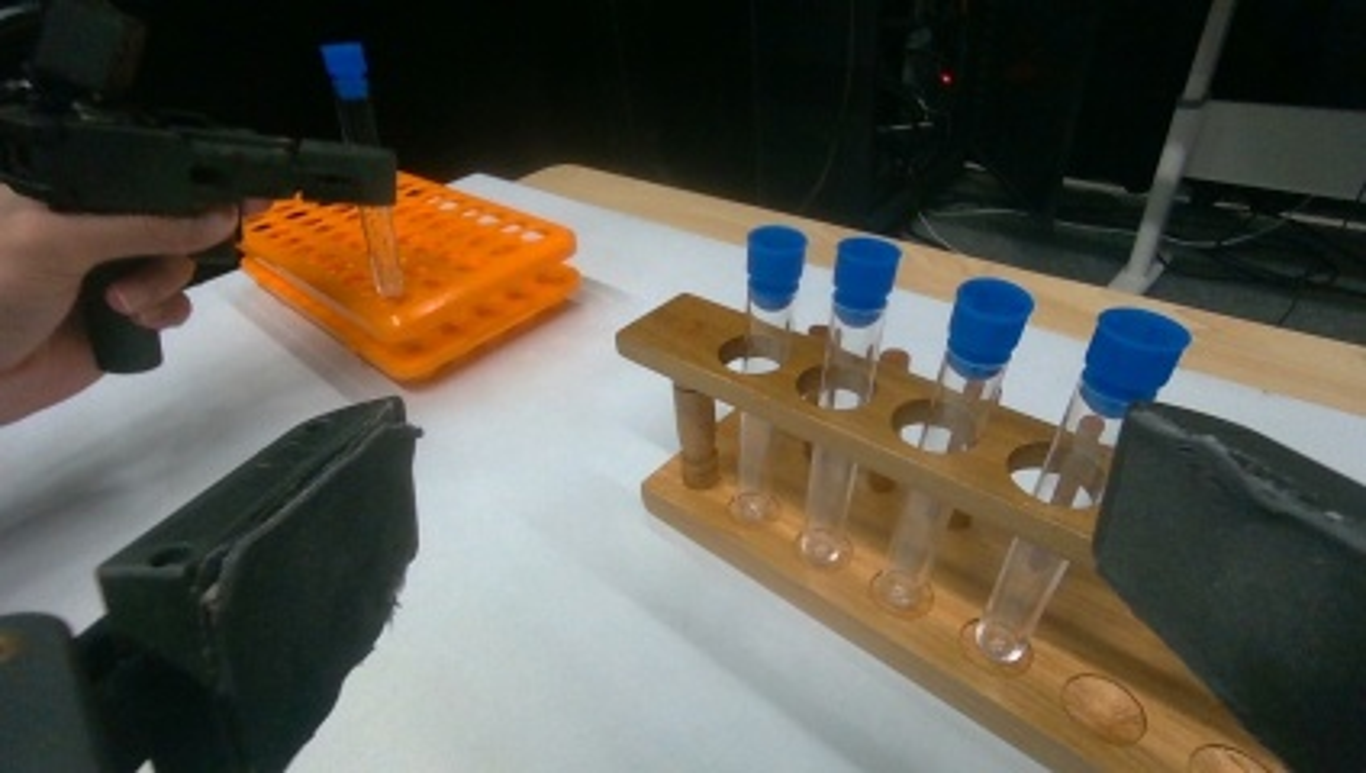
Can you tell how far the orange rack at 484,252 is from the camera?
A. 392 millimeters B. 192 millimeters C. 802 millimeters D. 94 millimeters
A

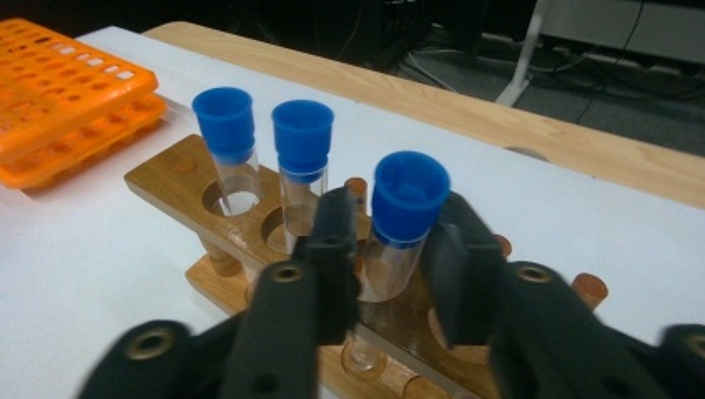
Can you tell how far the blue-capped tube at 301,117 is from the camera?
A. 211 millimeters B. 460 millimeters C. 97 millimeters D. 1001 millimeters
C

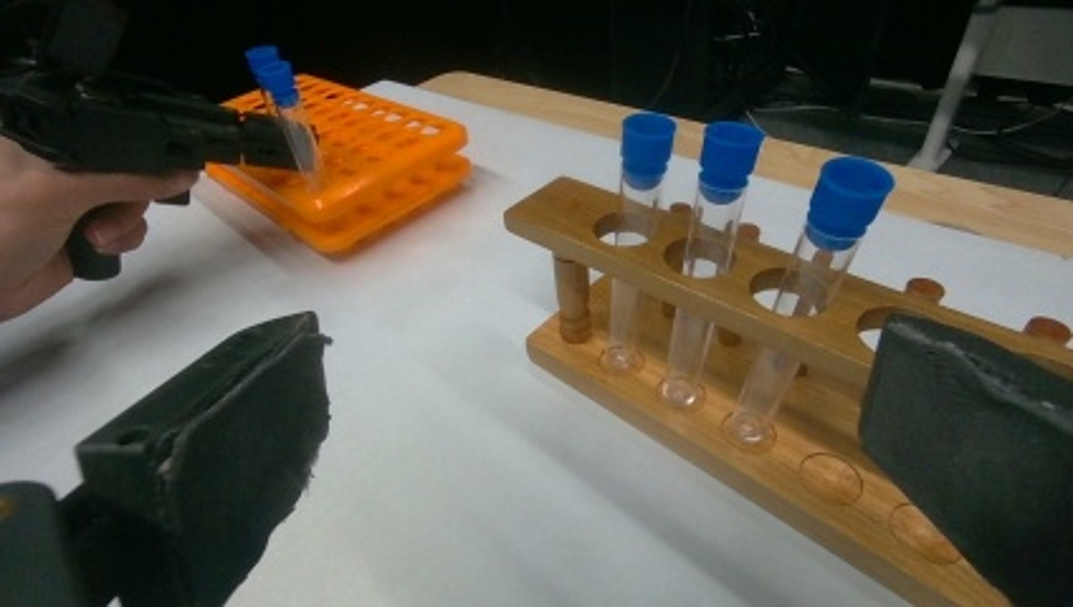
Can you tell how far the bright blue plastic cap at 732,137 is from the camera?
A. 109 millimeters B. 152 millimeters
B

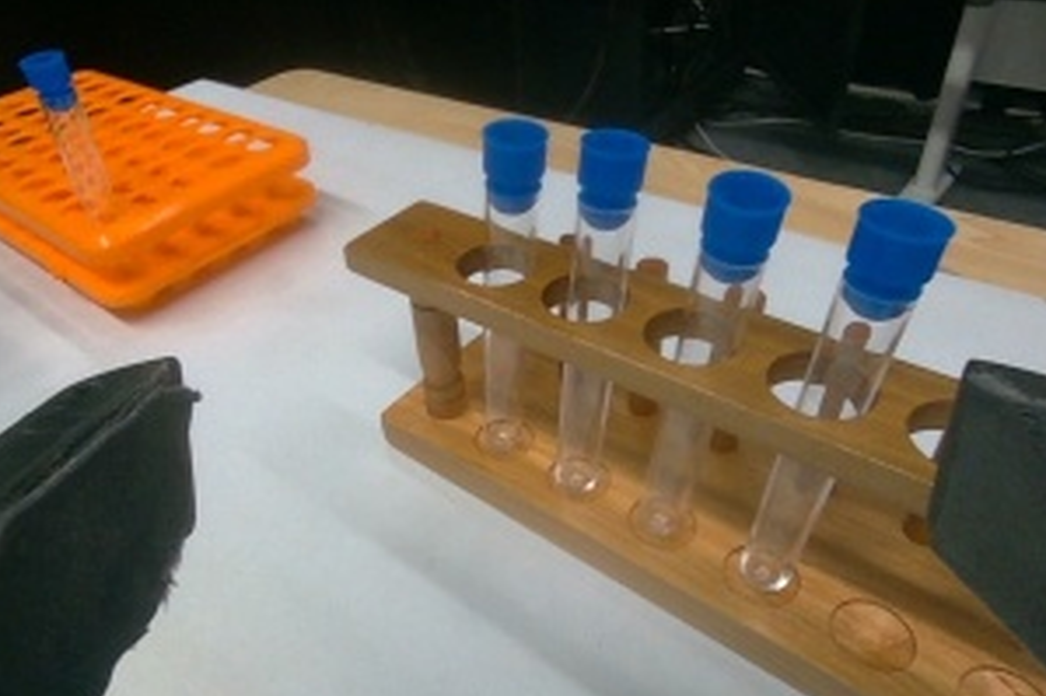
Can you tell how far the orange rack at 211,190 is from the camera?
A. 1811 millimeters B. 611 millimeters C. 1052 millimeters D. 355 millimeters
D

